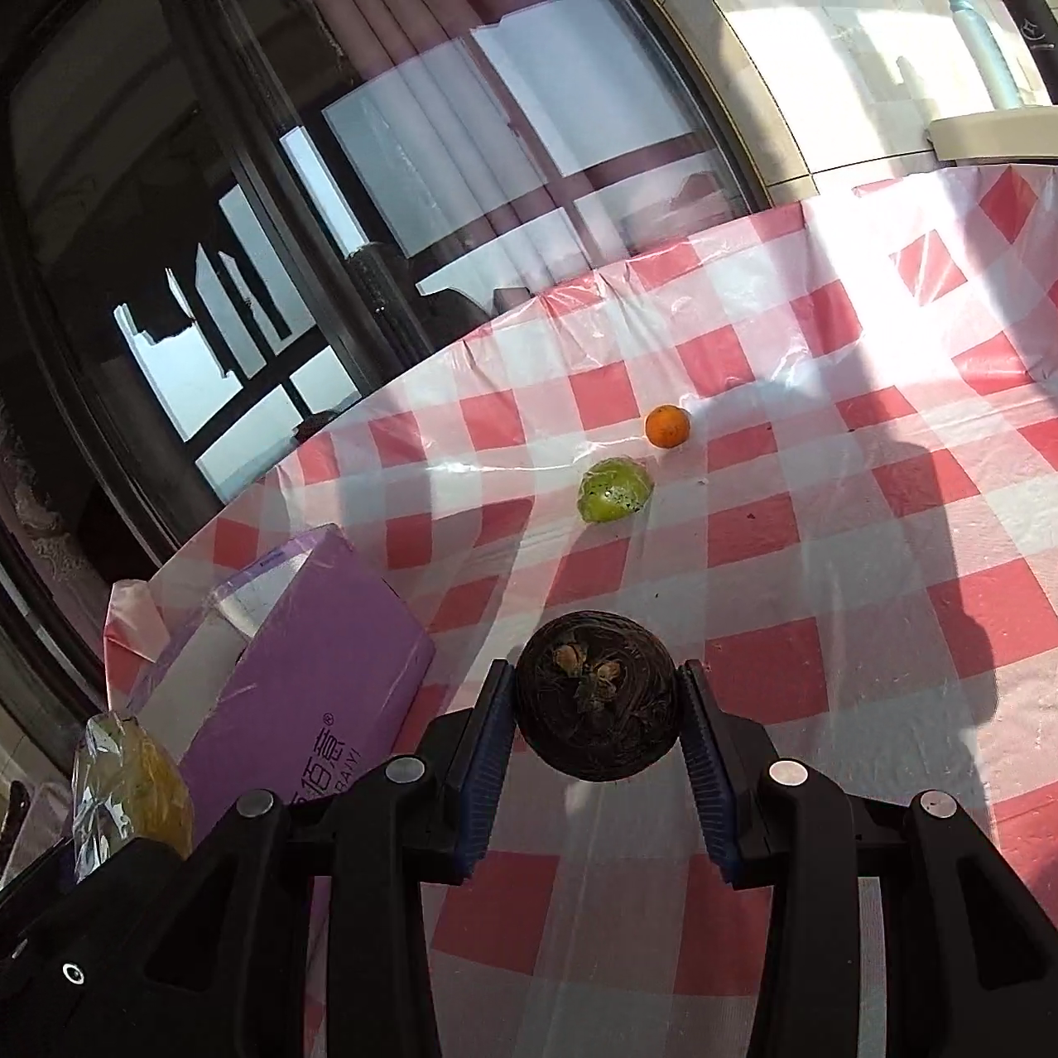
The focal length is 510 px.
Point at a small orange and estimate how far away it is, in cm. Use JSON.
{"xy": [668, 426], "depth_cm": 42.5}
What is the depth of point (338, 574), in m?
0.288
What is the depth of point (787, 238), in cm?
35.3
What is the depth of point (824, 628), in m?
0.218
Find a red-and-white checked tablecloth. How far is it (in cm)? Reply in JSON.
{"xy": [967, 580], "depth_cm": 19.2}
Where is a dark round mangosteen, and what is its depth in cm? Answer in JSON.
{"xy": [595, 694], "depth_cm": 10.8}
